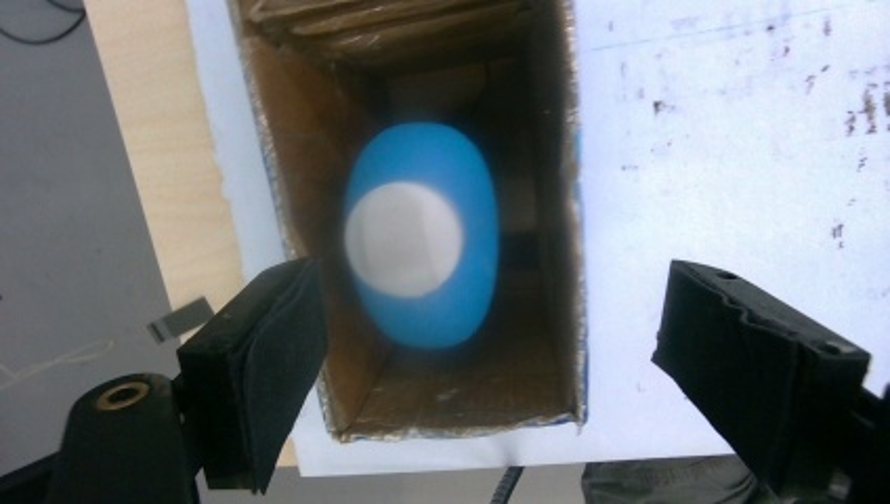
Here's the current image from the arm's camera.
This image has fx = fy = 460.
the box at pixel (359, 68)/the blue bulb at pixel (420, 206) farther from lens: The box
the blue bulb at pixel (420, 206) span: 0.077 m
